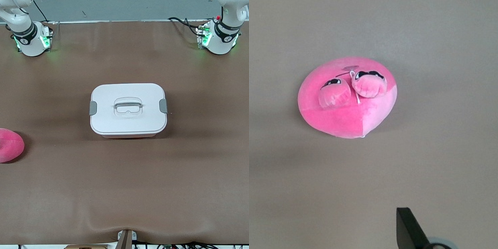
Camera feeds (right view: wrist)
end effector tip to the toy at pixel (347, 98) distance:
0.243 metres
